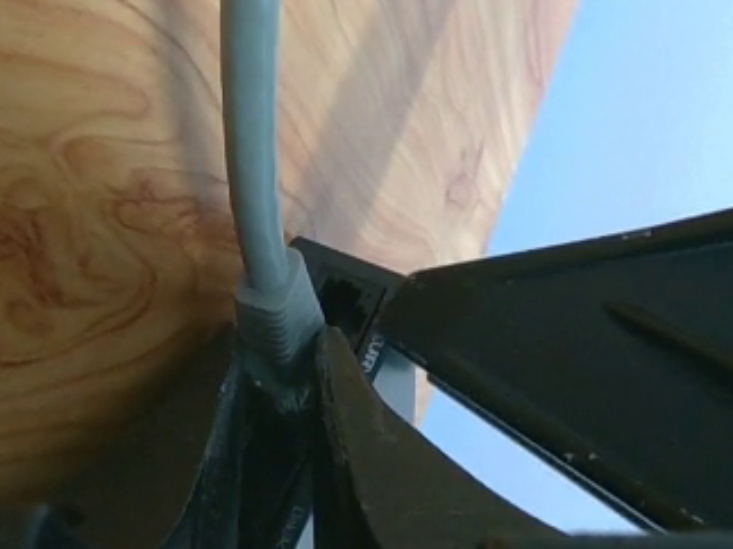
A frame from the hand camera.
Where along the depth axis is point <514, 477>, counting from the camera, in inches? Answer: 20.6 in
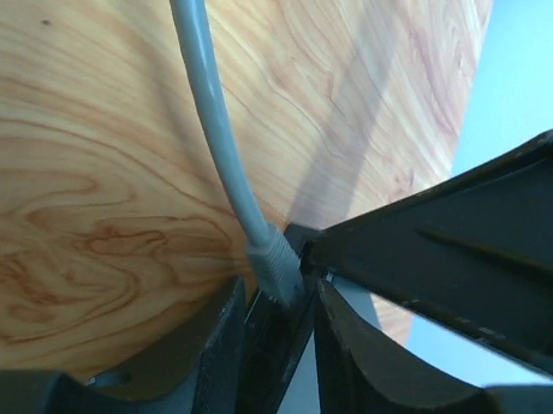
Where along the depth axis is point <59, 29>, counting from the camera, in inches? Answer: 3.3 in
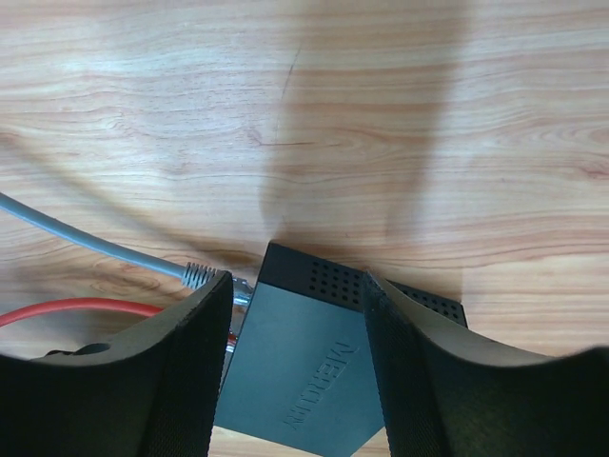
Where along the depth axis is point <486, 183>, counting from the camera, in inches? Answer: 5.5 in
